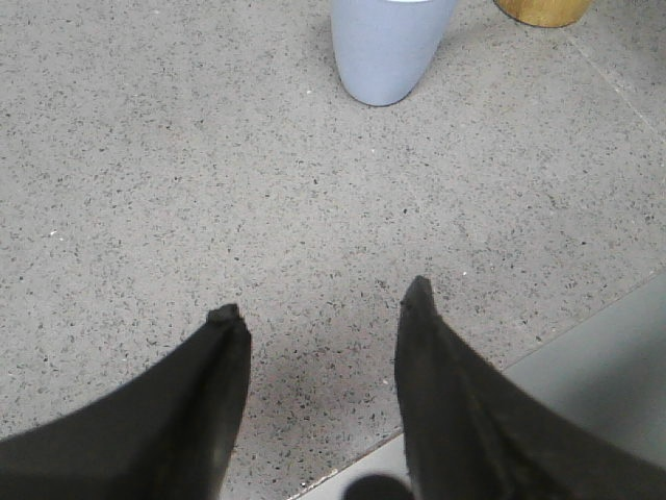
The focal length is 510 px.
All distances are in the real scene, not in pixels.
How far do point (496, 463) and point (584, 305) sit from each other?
27.4 cm

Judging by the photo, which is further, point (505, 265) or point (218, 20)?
point (218, 20)

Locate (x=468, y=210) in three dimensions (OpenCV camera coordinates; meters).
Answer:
(0.088, -0.010, 0.335)

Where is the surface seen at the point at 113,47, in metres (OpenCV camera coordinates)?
(-0.161, -0.131, 0.376)

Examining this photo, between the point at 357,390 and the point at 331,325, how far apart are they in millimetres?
39

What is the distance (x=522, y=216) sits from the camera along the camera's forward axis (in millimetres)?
336

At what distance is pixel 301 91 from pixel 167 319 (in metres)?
0.182

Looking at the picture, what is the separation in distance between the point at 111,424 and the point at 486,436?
5.3 cm

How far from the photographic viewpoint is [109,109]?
354 millimetres

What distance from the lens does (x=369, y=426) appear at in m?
0.279

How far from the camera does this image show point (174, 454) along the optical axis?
0.239 feet

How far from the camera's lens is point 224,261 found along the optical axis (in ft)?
1.027

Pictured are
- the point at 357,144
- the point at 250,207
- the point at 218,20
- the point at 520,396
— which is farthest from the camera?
the point at 218,20

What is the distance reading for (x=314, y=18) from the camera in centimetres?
39.7

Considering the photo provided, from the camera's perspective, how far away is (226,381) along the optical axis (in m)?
0.101

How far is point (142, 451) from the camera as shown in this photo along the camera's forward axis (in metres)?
0.064

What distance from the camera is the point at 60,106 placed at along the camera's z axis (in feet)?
1.158

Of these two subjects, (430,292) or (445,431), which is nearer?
(445,431)

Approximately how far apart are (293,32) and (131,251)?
0.202m

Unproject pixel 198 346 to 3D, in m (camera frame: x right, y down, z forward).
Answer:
(-0.025, 0.022, 0.096)

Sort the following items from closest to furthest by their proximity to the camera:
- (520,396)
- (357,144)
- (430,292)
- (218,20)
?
(520,396)
(430,292)
(357,144)
(218,20)

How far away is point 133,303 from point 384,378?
0.498 ft
